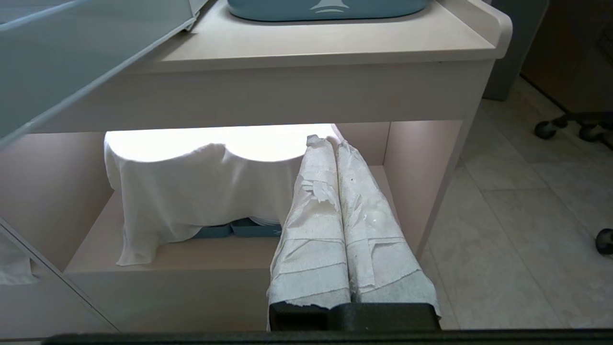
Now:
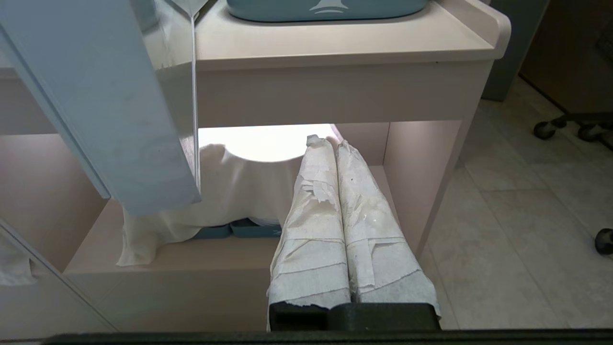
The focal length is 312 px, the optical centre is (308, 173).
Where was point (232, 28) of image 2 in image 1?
[232, 27]
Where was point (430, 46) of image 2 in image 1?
[431, 45]
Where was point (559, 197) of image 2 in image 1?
[560, 196]
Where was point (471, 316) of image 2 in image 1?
[471, 316]
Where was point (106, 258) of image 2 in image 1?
[106, 257]
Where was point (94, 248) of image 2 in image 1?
[94, 247]
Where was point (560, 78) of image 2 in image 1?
[561, 77]
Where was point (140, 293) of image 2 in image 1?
[140, 292]
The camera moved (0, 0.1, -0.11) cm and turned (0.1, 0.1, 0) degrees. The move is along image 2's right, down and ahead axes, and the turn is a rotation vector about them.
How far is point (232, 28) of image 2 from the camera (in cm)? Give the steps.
In image 1: (232, 27)
Lens distortion: small
Corrected for the turn = (232, 27) rotated by (-0.1, -0.1, 0) degrees = (231, 28)
Disparity in x = 231 - 232 = -1 px, too small to triangulate
Estimated depth ~ 45.7 cm
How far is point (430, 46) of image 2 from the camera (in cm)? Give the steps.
In image 1: (431, 45)
Lens distortion: small
Corrected for the turn = (431, 45) rotated by (-0.1, -0.1, 0) degrees = (430, 46)
Disparity in x = 430 - 430 = 0 px, too small to triangulate
Estimated depth ~ 38.5 cm
